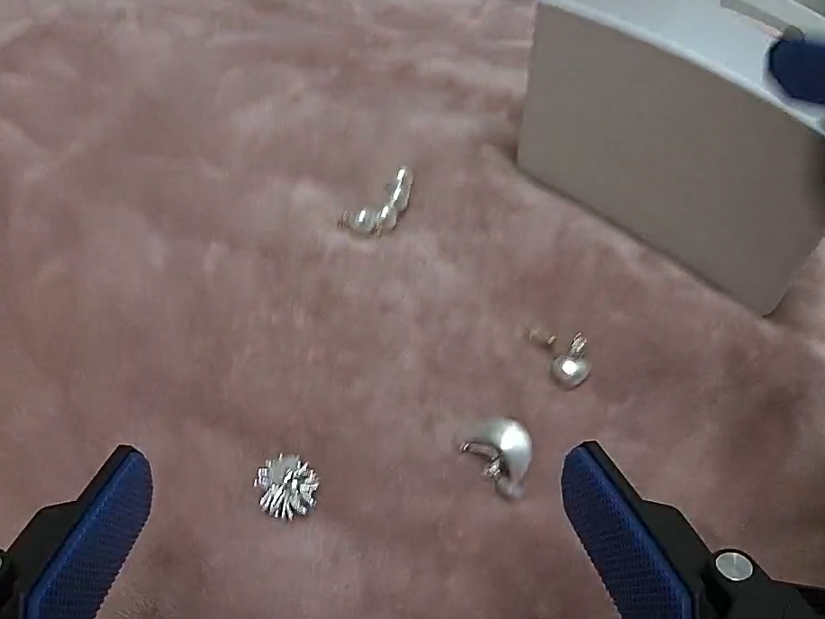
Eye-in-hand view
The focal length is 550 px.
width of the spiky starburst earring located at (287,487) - 0.018 m
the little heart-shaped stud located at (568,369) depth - 0.189 m
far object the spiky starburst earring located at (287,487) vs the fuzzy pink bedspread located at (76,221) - The fuzzy pink bedspread
